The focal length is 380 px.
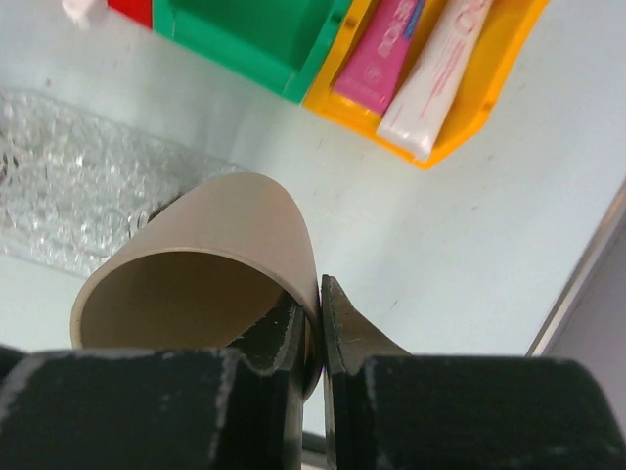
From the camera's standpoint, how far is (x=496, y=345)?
41.4 cm

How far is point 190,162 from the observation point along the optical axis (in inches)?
13.18

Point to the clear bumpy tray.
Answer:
(69, 186)

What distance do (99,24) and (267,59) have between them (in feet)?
0.475

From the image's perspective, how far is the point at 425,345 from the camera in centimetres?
40.6

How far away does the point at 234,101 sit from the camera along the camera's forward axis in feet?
1.072

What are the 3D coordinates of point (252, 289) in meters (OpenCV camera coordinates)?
(-0.030, 0.025, 0.180)

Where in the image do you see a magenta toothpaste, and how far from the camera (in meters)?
(383,45), 0.282 meters

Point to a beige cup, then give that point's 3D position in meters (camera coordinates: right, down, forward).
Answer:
(197, 250), at (-0.031, 0.003, 0.098)

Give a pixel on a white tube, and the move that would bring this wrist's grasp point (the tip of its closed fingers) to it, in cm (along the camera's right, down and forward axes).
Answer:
[439, 72], offset (9.4, -14.1, 13.8)

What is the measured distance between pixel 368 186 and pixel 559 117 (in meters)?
0.193

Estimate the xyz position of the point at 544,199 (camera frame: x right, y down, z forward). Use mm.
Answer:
(225, -38, 376)

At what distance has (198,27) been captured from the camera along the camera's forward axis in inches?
10.68

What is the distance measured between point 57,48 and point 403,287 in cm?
36.8

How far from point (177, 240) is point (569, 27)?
39.9cm

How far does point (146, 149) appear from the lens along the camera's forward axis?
0.328 m

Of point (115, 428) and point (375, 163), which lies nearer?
point (115, 428)

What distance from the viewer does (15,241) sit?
0.336 m

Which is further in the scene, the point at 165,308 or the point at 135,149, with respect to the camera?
the point at 135,149

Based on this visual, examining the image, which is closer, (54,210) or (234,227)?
(234,227)

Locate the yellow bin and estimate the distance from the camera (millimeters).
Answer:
(489,92), 268 millimeters

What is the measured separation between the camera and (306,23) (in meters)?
0.315
